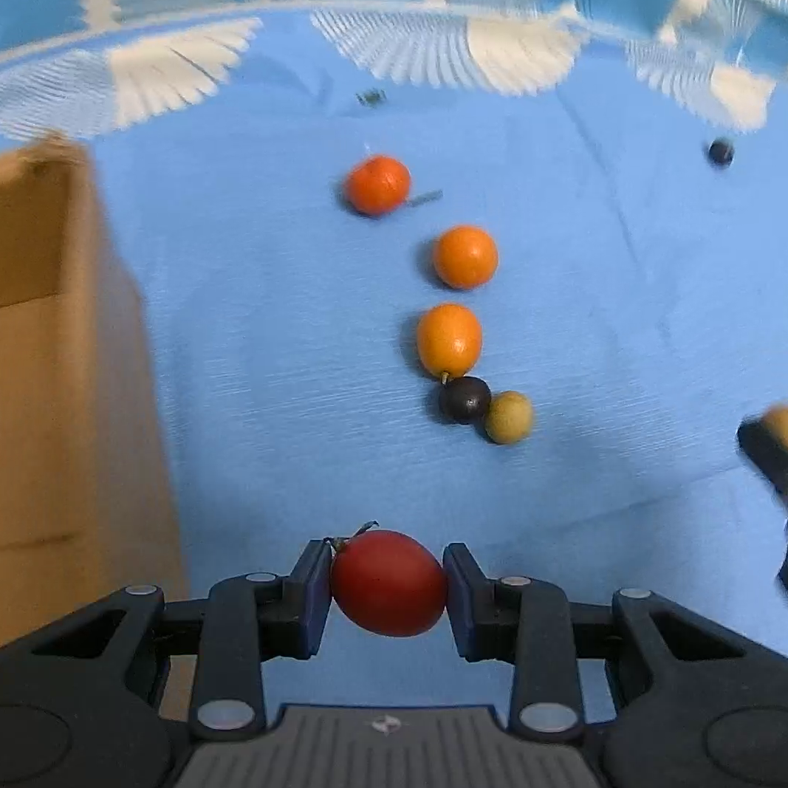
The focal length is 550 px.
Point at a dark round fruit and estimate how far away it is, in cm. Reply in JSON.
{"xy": [464, 399], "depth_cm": 27.4}
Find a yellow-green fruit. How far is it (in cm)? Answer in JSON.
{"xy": [509, 416], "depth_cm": 27.4}
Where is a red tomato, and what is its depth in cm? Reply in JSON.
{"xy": [388, 583], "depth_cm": 12.6}
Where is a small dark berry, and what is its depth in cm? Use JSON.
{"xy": [719, 152], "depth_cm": 39.4}
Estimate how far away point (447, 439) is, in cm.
28.4
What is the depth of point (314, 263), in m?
0.305
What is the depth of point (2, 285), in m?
0.225
